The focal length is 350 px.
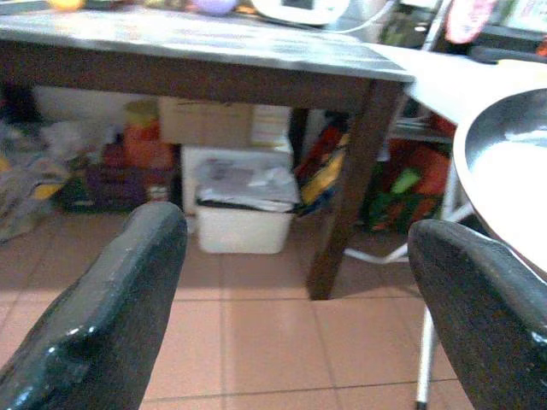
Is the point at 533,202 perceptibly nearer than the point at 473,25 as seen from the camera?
Yes

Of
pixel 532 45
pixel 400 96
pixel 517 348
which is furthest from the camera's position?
pixel 532 45

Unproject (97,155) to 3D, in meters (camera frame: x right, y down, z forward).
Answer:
(-0.631, -0.176, 1.217)

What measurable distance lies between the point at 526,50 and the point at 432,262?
4.077 ft

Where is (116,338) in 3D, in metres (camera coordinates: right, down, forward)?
(-0.028, 0.023, 0.060)

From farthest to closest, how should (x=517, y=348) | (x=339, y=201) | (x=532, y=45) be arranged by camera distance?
(x=532, y=45), (x=339, y=201), (x=517, y=348)

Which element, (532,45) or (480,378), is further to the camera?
(532,45)

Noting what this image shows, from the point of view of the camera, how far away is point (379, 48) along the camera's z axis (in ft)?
2.768

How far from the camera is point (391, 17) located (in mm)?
1170

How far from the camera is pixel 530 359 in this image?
0.059 m

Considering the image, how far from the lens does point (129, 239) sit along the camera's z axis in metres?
0.076

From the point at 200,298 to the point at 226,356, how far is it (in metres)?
0.200

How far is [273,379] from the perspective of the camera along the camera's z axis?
86.8 centimetres

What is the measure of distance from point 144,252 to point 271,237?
42.96 inches

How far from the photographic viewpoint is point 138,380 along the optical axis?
7.2cm

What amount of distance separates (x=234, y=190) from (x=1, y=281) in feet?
2.328

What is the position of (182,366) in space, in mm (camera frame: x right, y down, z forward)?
(-236, 403, 867)

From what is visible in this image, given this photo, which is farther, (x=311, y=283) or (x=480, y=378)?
(x=311, y=283)

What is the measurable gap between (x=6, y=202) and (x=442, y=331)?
126.6cm

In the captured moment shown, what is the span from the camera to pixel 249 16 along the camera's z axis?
3.134 feet

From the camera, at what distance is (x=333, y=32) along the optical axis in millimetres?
927

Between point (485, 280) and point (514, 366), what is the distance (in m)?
0.016

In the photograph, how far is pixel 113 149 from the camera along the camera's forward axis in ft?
3.961
